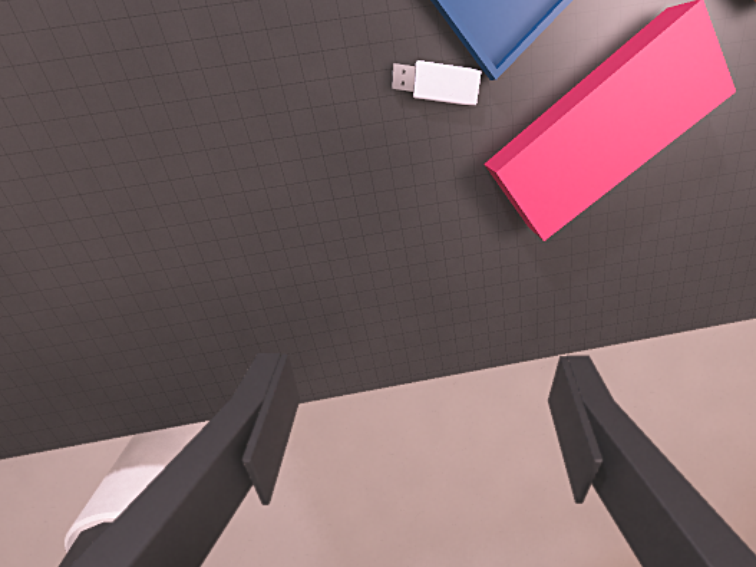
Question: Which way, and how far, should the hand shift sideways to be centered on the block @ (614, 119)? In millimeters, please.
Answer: right: 102 millimeters

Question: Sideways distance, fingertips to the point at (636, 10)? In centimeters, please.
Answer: right: 11.5 centimeters

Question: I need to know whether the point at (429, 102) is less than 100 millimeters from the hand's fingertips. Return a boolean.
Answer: false

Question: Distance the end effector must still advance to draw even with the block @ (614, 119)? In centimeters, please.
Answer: 15.2 centimeters

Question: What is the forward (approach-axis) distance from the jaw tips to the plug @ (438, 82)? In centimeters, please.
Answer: 16.6 centimeters

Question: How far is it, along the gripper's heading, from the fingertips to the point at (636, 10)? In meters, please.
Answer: 0.193 meters

